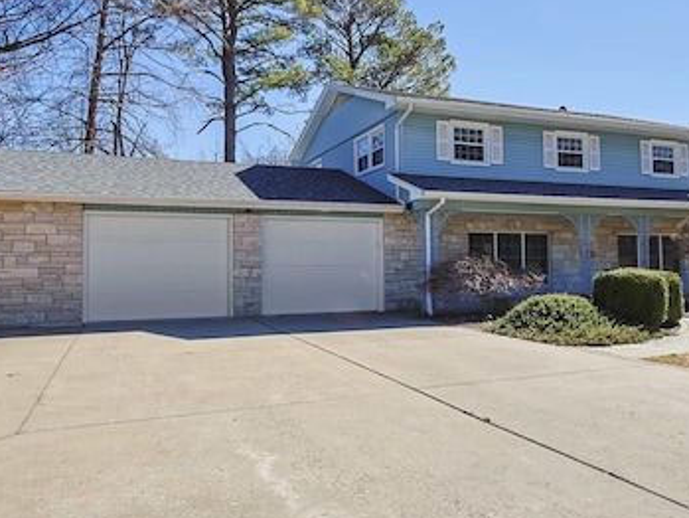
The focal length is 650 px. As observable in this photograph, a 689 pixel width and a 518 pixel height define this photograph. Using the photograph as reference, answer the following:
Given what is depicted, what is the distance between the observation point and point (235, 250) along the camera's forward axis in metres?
14.4

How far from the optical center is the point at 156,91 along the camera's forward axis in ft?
72.0

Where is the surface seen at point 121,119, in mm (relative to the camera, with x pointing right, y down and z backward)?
(-7302, -4679, -22239)

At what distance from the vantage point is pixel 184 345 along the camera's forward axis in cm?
1047

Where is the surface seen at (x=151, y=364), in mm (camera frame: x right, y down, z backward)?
(-2427, 1325, -8785)

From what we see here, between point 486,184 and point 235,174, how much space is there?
6.17 metres

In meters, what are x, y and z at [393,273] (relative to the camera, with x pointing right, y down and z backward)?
(1.24, 0.33, -15.59)

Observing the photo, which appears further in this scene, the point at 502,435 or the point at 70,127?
the point at 70,127

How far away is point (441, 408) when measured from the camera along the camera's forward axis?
6.06m

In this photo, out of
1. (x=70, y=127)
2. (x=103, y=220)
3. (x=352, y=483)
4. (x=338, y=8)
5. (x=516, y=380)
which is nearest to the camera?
(x=352, y=483)

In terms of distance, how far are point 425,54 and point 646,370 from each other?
68.6ft

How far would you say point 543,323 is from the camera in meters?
11.1

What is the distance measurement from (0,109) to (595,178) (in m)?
16.0

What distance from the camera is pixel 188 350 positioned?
9878 millimetres

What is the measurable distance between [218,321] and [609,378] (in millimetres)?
8475

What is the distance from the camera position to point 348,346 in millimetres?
10007

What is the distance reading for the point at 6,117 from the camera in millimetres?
18708

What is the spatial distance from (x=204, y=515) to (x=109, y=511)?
557 mm

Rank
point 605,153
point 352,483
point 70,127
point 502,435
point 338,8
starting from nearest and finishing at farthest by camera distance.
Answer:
point 352,483 < point 502,435 < point 605,153 < point 70,127 < point 338,8

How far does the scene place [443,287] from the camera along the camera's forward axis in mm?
13755

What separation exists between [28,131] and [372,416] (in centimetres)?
1816

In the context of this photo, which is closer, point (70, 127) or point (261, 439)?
point (261, 439)

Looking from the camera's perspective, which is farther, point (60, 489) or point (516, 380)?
point (516, 380)
